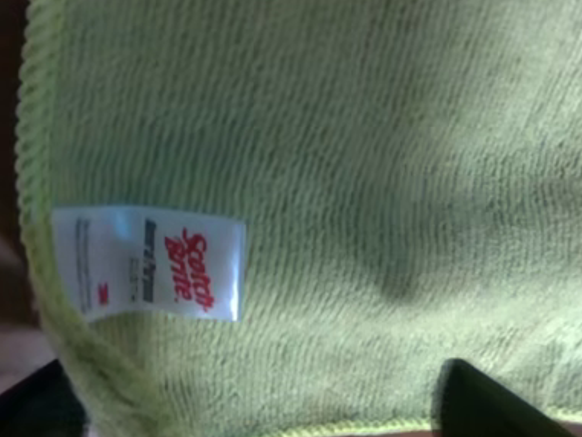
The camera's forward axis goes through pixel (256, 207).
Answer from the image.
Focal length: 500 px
- What translation, in inches, carries the fingertip point onto the white tag? Express it along the camera axes: x right, y down, z forward.
= (-0.8, -0.9, 0.1)
